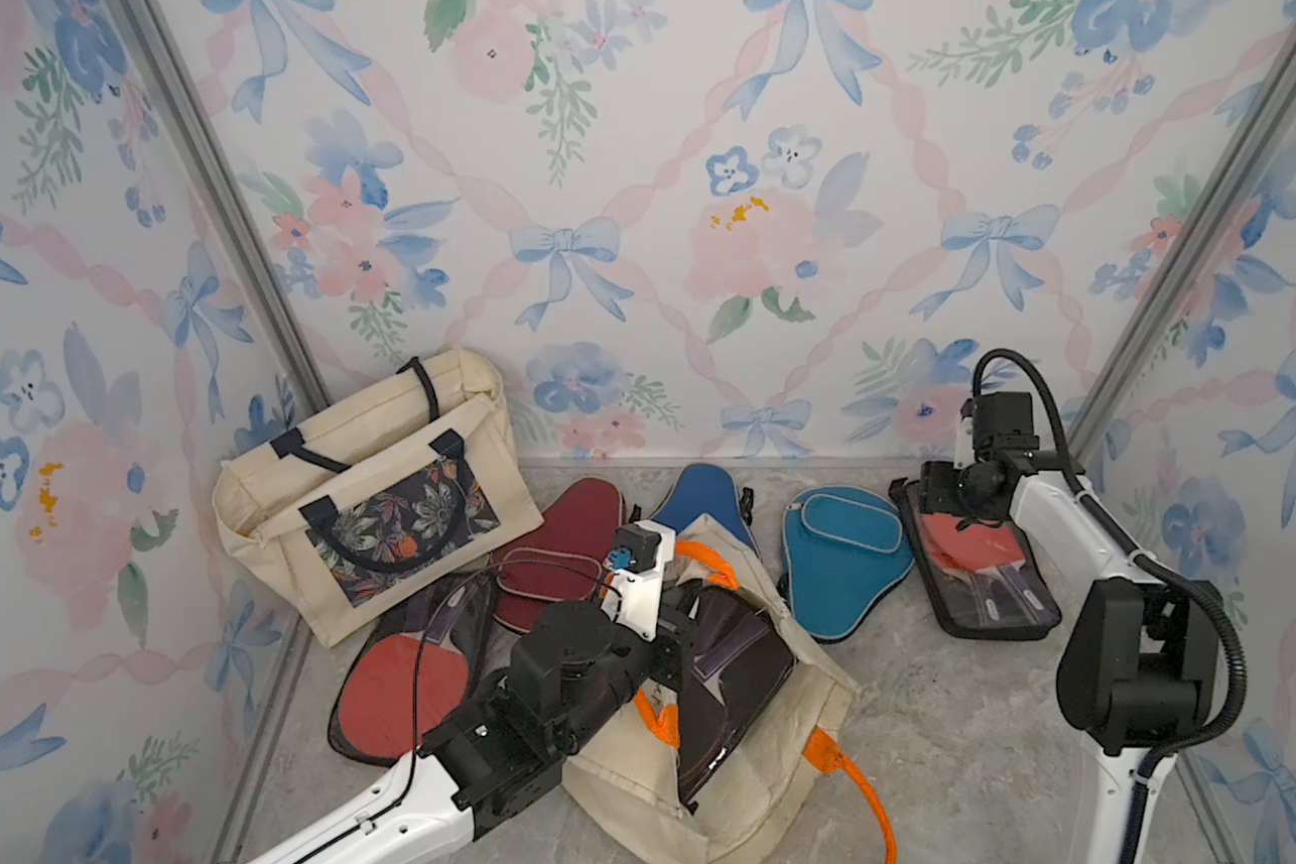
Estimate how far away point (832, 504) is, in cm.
111.9
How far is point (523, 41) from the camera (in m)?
0.806
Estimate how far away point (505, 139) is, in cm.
88.2
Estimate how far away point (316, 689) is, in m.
0.980
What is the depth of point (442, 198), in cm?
93.1
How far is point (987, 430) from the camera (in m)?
0.836
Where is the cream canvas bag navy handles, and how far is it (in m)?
(350, 507), 0.957 m
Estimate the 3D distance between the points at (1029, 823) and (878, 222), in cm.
75.3
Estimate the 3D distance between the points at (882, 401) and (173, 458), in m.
0.957
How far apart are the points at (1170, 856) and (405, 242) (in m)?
1.175
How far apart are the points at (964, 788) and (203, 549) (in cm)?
94.7
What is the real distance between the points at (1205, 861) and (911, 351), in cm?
73.3
